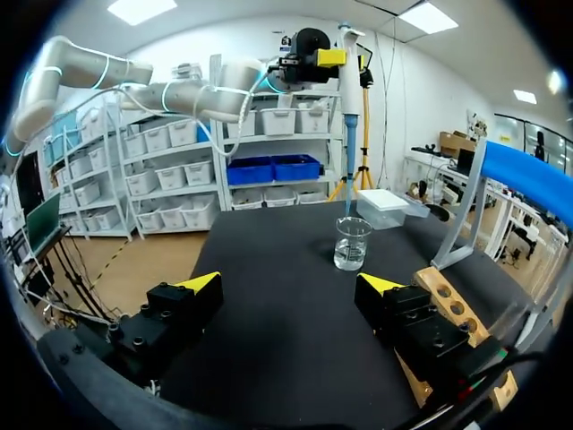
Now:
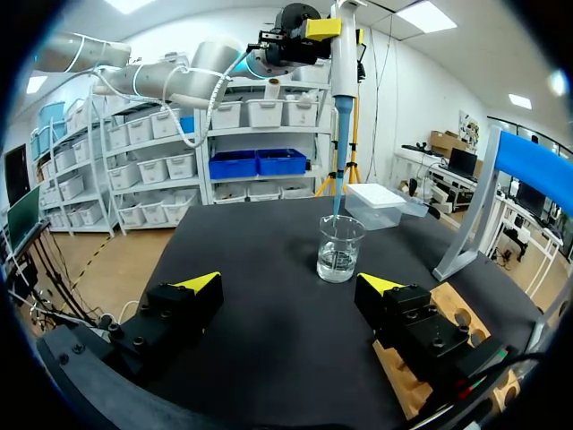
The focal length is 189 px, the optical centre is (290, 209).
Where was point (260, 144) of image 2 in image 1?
[275, 151]
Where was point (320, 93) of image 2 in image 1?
[331, 100]
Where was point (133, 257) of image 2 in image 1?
[152, 260]
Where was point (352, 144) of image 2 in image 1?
[363, 149]
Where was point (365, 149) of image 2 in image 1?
[376, 153]
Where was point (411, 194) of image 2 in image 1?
[421, 196]
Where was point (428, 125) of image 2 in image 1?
[436, 127]
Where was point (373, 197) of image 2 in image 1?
[380, 201]
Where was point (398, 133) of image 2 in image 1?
[408, 136]
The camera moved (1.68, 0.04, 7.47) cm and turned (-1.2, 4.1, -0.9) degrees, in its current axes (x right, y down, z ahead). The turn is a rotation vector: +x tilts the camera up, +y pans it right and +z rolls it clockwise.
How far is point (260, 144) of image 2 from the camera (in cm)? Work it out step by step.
Match in image 1: (275, 151)
Lens distortion: small
Without the rotation = (275, 151) rotated by (1.2, -4.1, 0.9) degrees = (262, 146)
Parallax in x = 262 - 260 = 2 px, too small to triangulate
Depth: about 204.6 cm
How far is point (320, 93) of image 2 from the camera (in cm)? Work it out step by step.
Match in image 1: (331, 100)
Lens distortion: too large to triangulate
Depth: about 170.8 cm
